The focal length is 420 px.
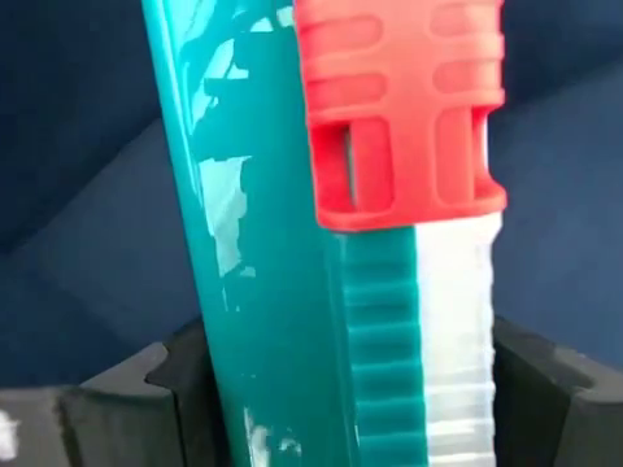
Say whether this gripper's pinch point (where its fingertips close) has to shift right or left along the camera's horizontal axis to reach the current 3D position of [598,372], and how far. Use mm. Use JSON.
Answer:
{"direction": "right", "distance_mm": 37}

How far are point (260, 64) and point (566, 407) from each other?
2.95 inches

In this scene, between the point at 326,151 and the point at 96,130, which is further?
the point at 96,130

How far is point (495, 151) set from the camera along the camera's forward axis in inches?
12.11

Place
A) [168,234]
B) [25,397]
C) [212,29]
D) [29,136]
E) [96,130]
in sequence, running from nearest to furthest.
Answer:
[25,397] → [212,29] → [29,136] → [96,130] → [168,234]

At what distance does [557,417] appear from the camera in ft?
0.239

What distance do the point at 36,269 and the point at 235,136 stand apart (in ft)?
0.929

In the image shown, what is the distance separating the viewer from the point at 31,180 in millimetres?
248

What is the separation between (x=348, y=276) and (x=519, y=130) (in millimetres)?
294

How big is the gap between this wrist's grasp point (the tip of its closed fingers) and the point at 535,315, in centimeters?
15.3

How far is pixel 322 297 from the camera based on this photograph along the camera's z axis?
0.069m

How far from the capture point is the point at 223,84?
2.50 inches

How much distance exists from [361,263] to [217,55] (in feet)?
0.123

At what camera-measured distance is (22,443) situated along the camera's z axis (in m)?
0.040

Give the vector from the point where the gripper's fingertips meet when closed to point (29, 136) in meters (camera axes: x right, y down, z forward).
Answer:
(-0.160, -0.072, 0.112)

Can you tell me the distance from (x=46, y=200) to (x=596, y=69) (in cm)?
37.2

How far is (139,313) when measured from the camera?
0.300 meters

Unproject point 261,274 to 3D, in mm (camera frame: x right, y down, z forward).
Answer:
(-8, 7, 69)

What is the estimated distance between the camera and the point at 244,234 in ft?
0.224

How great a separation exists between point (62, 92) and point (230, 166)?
0.671 ft

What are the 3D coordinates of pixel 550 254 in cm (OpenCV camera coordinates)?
(13.2, 1.2, 23.0)

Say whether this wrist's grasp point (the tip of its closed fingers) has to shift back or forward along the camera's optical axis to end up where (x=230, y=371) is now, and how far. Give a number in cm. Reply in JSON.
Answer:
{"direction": "back", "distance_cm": 3.7}

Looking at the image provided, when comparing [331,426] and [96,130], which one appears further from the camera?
[96,130]

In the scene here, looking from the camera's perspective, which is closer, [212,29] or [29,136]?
[212,29]

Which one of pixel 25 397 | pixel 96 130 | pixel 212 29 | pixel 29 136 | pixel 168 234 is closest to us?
pixel 25 397

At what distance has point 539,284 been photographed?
0.736 feet

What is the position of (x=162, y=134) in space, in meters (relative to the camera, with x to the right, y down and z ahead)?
(-0.118, -0.079, 0.333)
